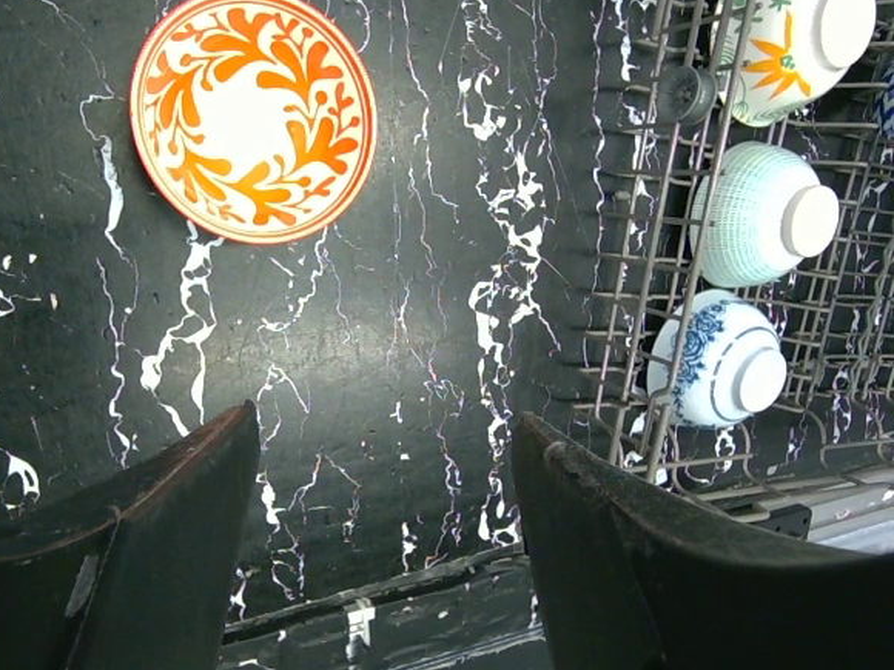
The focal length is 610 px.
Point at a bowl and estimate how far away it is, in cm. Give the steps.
Location: (773, 213)
Opposite edges: (737, 287), (797, 156)
Apparent size = sqrt((797 - 737)**2 + (287 - 156)**2) = 144 px
Real size ~ 9.9 cm
Depth = focal length * real size / apparent size = 610 * 9.9 / 144 = 41.9 cm
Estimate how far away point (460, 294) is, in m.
0.409
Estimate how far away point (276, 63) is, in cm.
31.1
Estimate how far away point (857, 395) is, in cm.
59.9
